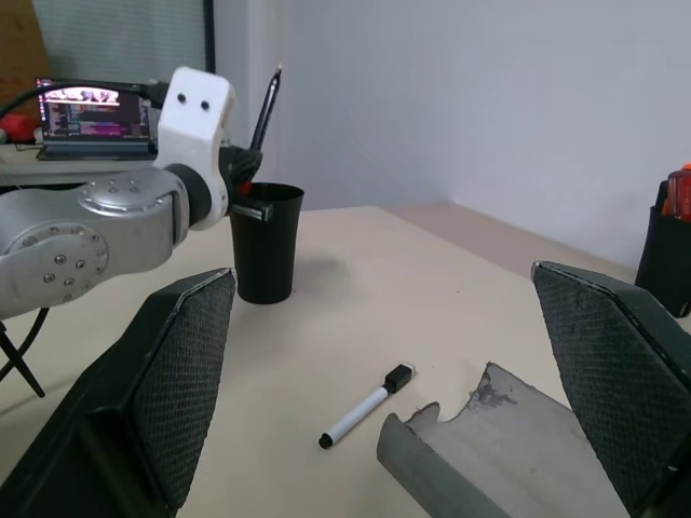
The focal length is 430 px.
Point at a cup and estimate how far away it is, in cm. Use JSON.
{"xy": [265, 254], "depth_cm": 41.7}
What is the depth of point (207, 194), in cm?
31.4
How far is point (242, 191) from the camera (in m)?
0.38
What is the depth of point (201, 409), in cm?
7.8
